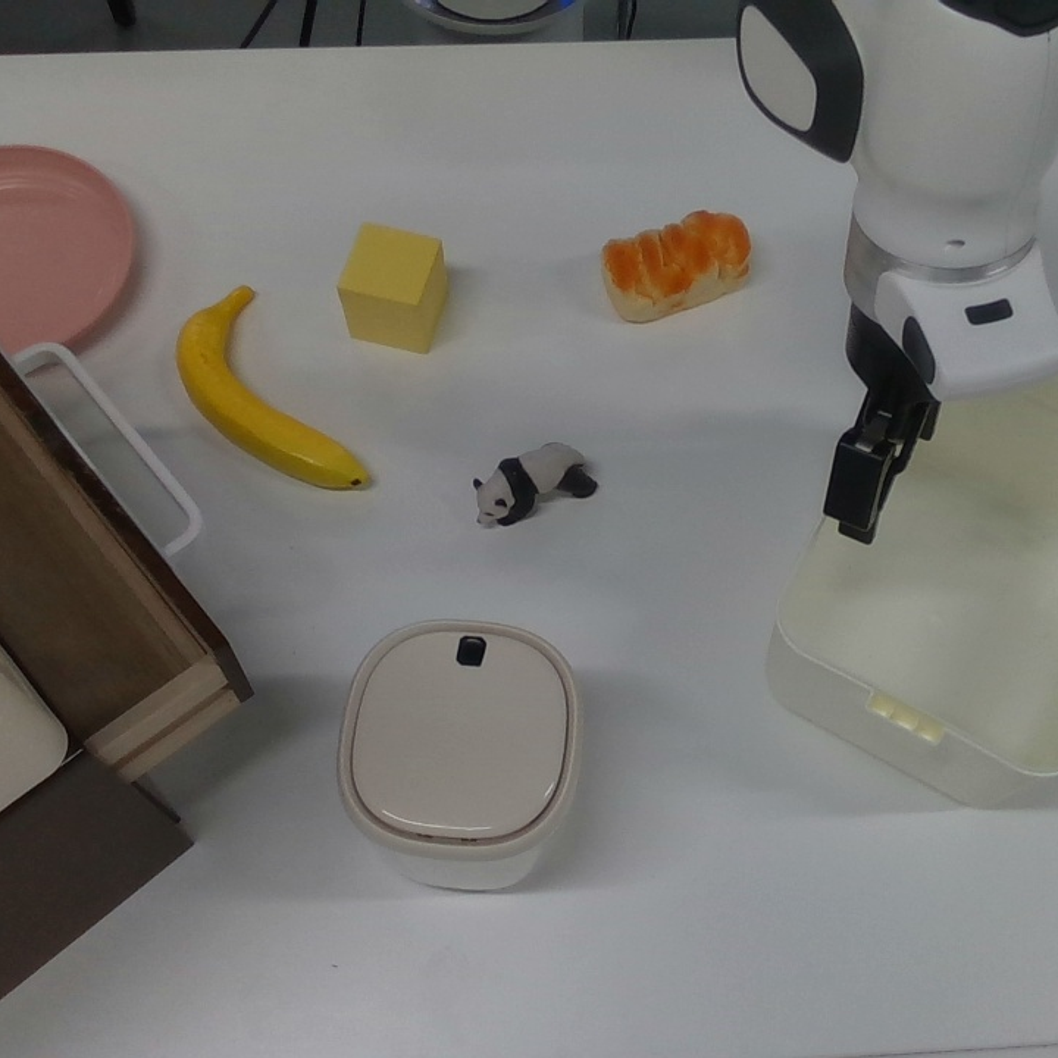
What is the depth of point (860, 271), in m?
0.64
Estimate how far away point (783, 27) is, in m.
0.60
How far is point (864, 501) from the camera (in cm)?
71.7
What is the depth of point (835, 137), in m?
0.61
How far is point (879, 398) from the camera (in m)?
0.70
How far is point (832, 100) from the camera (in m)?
0.59
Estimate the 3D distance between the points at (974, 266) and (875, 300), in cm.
5.2
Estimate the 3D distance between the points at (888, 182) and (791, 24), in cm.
8.4
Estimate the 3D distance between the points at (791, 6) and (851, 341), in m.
0.18
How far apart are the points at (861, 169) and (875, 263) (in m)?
0.04
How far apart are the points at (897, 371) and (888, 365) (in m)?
0.006
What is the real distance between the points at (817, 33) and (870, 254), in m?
0.10
